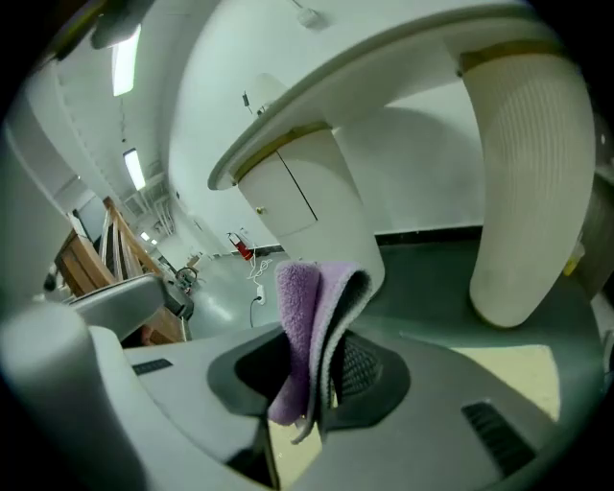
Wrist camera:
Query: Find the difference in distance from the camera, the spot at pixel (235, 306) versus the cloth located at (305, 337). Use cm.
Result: 115
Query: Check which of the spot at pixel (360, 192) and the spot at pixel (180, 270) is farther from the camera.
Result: spot at pixel (180, 270)
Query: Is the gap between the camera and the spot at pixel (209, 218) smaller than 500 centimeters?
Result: Yes.
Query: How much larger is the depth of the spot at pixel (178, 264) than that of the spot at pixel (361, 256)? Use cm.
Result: 364
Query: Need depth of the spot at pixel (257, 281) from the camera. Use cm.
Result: 138
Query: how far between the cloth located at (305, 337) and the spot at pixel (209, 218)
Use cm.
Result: 278
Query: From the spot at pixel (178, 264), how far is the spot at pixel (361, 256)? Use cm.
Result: 608
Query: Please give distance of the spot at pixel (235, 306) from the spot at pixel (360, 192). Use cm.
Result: 138
